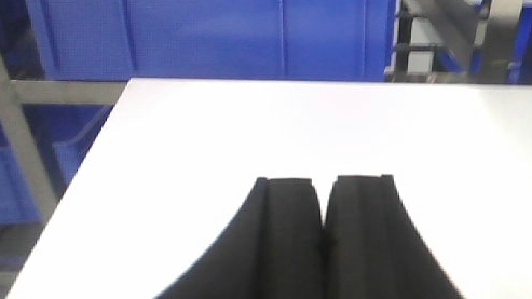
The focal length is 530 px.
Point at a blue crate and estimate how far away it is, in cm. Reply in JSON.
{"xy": [206, 4], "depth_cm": 63.1}
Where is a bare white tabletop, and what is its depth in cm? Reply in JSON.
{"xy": [508, 166], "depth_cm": 48.2}
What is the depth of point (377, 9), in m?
0.63
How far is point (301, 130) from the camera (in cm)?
52.0
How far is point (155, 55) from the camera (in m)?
0.66
